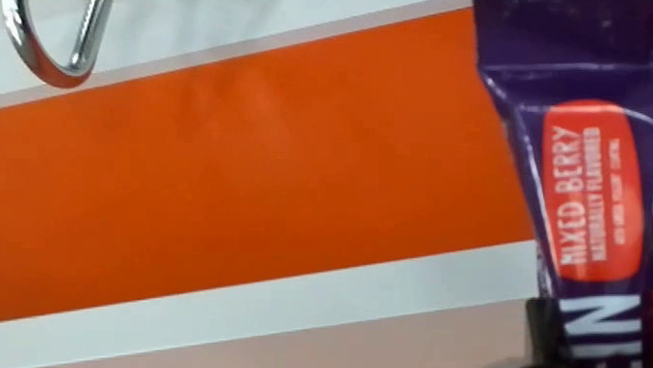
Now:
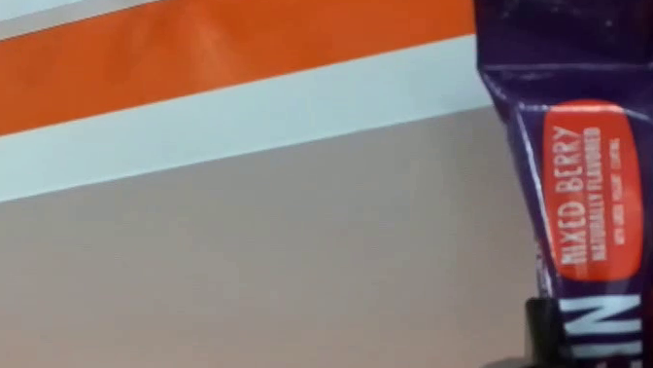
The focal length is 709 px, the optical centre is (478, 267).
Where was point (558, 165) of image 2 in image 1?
moved
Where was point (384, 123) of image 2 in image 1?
[519, 300]
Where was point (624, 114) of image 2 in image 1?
moved
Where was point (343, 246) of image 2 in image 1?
[468, 356]
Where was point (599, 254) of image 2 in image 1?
moved
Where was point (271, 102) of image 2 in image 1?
[439, 279]
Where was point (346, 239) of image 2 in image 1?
[472, 352]
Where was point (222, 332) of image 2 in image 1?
out of view
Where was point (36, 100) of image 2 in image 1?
[113, 154]
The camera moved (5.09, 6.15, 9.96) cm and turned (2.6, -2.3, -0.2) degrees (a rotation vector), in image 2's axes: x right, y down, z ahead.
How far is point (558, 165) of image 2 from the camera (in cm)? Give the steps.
Same point in image 1: it moved, so can't triangulate
Depth ≈ 14.6 cm
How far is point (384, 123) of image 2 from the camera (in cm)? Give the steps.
Same point in image 1: (519, 300)
Lens distortion: small
Corrected for the turn = (519, 300) rotated by (-2.6, 2.3, 0.2) degrees = (548, 333)
Disparity in y = 333 − 123 = 210 px
Pixels from centre = 333 − 267 = 66 px
Depth = (focal length × move down − pixels from centre × move ahead) ÷ disparity = (709 × 6.15 − 66 × 9.96) ÷ 210 = (4360.35 − 657.36) ÷ 210 = 3702.99 ÷ 210 = 17.6 cm
